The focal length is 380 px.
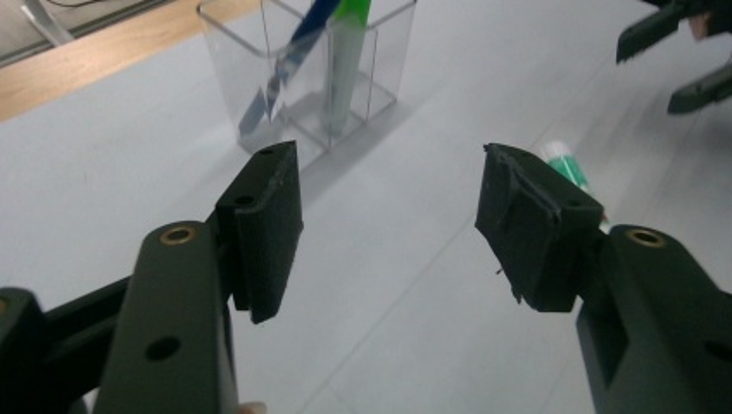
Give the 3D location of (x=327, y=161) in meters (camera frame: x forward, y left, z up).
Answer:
(0.272, 0.027, 0.033)

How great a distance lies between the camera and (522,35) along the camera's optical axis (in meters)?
0.390

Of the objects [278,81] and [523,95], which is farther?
[523,95]

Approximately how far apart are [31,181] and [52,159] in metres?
0.020

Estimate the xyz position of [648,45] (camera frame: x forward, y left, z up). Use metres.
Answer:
(0.260, -0.200, 0.113)

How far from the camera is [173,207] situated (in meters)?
0.241

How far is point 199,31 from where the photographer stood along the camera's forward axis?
0.381 metres

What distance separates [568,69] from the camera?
14.21 inches

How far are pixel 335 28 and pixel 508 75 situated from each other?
0.701 ft

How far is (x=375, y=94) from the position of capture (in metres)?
0.276

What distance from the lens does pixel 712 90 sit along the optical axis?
0.220 metres

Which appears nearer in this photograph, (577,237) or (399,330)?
(577,237)

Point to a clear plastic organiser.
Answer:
(302,73)

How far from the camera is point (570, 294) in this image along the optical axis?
0.086m

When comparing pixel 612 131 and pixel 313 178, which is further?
pixel 612 131

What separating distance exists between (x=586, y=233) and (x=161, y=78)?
0.336m

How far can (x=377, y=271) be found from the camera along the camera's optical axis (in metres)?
0.227

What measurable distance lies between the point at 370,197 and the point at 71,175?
0.666 ft
